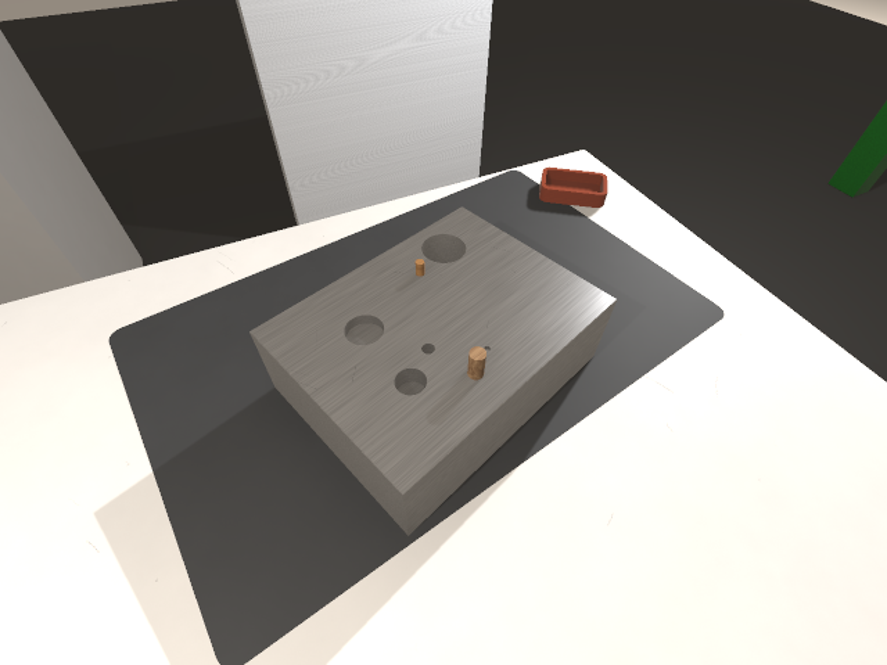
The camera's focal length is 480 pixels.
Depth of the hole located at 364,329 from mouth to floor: 9 mm
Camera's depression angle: 50 degrees
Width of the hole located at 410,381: 21 mm
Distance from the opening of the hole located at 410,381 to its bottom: 16 mm
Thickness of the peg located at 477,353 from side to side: 11 mm
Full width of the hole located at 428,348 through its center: 9 mm
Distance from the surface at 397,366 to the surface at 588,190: 370 mm
